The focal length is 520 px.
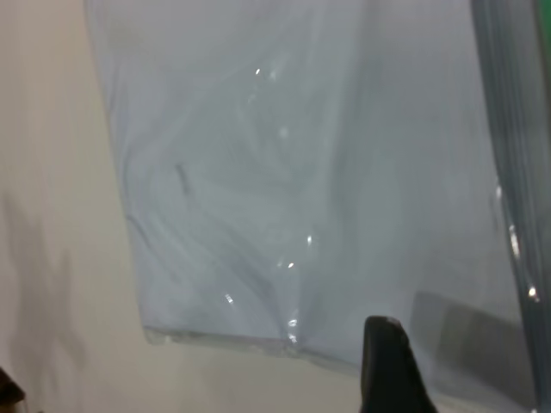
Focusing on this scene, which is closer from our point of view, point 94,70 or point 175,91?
point 175,91

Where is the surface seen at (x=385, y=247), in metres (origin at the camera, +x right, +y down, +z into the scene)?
(0.036, 0.011, 0.165)

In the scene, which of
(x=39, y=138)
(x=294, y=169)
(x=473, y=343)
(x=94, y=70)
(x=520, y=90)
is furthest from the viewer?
(x=39, y=138)

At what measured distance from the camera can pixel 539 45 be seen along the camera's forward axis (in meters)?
0.123

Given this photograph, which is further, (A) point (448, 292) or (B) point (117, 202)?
(B) point (117, 202)

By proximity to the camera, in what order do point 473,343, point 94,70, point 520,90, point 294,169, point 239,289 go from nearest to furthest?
point 520,90
point 473,343
point 294,169
point 239,289
point 94,70

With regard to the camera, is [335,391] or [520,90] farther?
[335,391]

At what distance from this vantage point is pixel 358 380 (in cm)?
9.3

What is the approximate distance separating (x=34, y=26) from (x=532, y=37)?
1.052ft

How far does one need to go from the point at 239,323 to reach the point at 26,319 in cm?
34.3

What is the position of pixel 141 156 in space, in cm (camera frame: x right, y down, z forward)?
(-6.6, -2.8, 27.0)

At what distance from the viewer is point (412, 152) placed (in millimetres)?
151

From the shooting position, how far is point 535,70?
0.406 ft

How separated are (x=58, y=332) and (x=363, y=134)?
1.181 ft

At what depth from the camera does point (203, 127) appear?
0.735 feet

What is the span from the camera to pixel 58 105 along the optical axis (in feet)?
1.127

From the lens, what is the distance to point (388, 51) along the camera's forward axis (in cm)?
15.0

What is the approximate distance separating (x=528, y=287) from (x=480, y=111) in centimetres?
4.7

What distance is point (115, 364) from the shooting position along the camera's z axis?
0.356 m

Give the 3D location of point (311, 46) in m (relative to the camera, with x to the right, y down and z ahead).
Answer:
(0.013, -0.054, 0.171)

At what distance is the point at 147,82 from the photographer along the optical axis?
0.823ft

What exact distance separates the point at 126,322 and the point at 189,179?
0.442 feet

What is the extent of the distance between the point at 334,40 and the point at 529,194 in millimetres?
74
